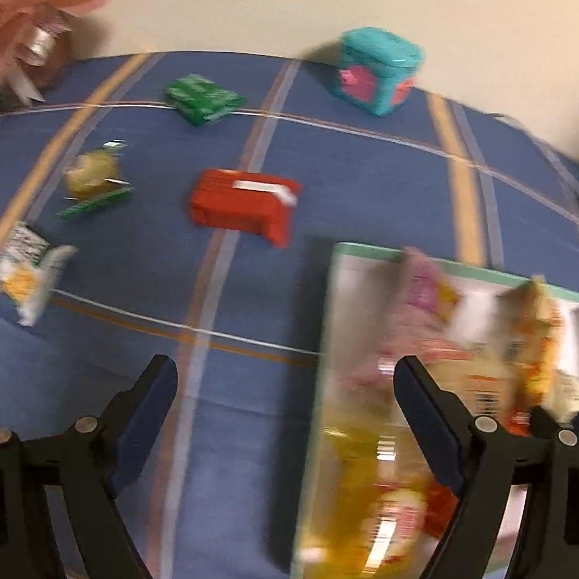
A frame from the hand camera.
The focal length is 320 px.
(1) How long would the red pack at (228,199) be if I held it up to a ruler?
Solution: around 7.7 cm
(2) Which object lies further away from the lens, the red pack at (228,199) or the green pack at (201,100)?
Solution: the green pack
